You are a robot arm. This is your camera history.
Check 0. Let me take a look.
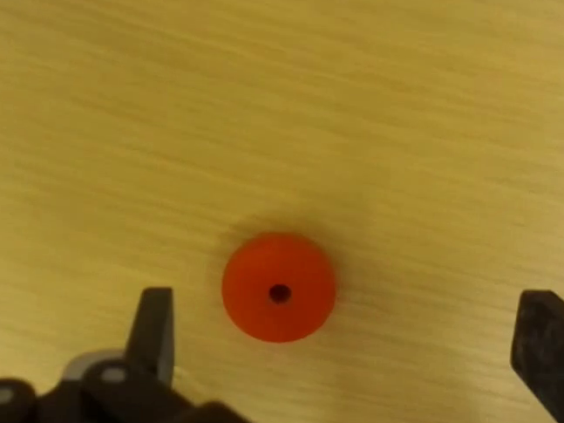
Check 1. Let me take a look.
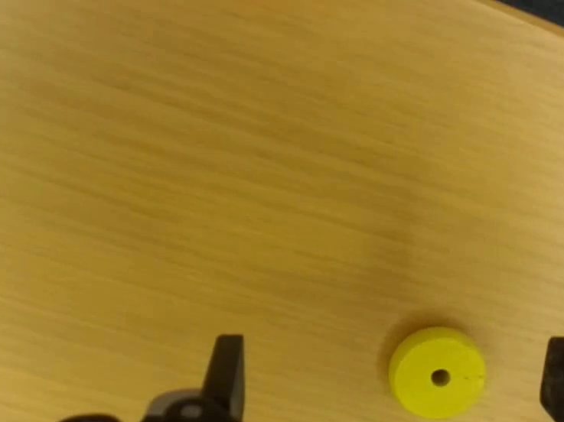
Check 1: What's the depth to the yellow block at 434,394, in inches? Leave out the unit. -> 8.6
